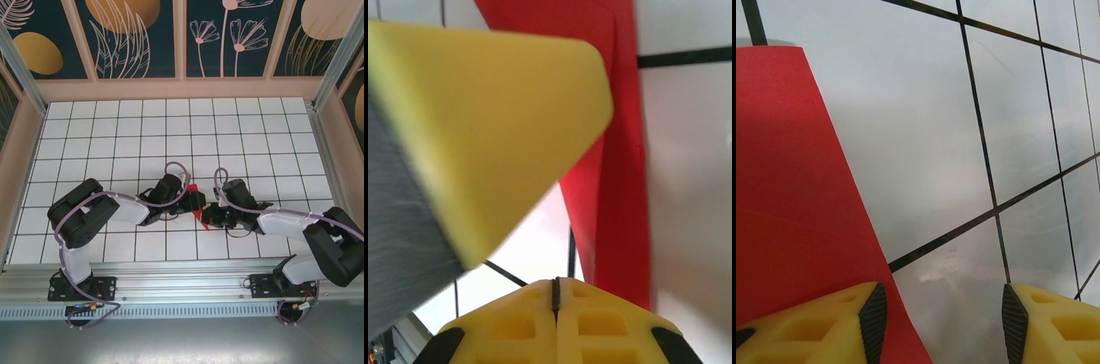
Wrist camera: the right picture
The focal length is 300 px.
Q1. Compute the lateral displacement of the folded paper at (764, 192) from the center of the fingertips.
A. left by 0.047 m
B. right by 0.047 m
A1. A

